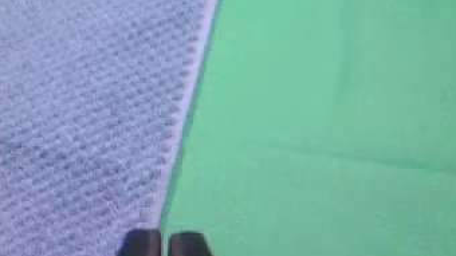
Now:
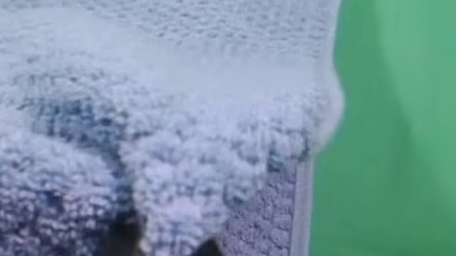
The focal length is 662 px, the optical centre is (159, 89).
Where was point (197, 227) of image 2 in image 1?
moved
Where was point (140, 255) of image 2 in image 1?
moved
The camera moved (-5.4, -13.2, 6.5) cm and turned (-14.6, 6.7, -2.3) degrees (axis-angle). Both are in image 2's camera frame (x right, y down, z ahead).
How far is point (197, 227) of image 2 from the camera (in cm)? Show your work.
In image 1: it moved, so can't triangulate
Estimated depth ≈ 11.8 cm
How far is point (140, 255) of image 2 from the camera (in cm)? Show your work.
In image 1: it moved, so can't triangulate
Estimated depth ≈ 10.9 cm
